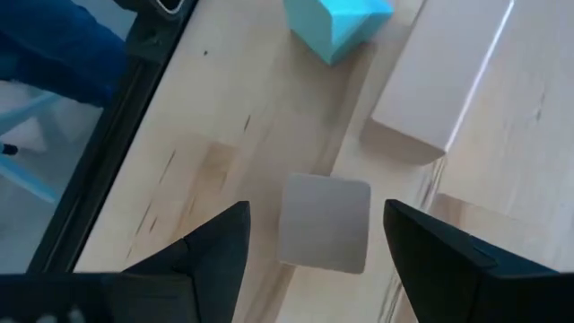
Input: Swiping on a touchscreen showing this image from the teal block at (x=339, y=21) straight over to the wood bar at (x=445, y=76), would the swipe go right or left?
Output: right
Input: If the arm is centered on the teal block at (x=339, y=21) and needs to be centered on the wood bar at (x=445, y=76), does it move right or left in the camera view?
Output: right
